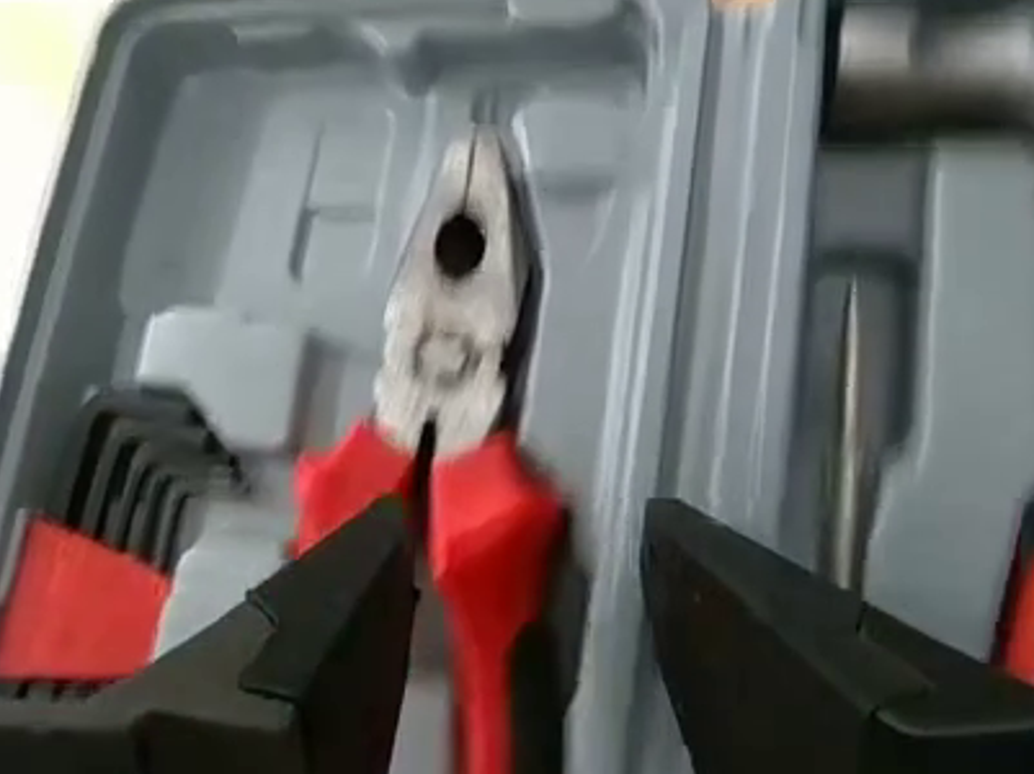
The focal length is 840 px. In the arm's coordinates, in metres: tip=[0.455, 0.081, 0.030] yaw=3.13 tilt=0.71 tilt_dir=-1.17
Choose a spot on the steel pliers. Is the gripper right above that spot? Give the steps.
Steel pliers: pixel (457, 411)
Going straight down, the gripper lands at: (550, 548)
Error right in the picture: about -0.015 m
Error up in the picture: about 0.023 m
Picture right, in the arm's axes = (cos(yaw), sin(yaw)) = (cos(3.13), sin(3.13)) = (-1.000, 0.012)
Picture up, in the arm's axes = (-sin(yaw), cos(yaw)) = (-0.012, -1.000)
Move = error right * picture right + error up * picture up = -0.015 * (-1.000, 0.012) + 0.023 * (-0.012, -1.000) = (0.015, -0.023) m
New position = tip + move = (0.455, 0.081) + (0.015, -0.023) = (0.470, 0.058) m
Length of the move = sqrt(0.015^2 + (-0.023)^2) = 0.027 m
Lined up (within 0.02 m)? 0.027 >= 0.02, so no
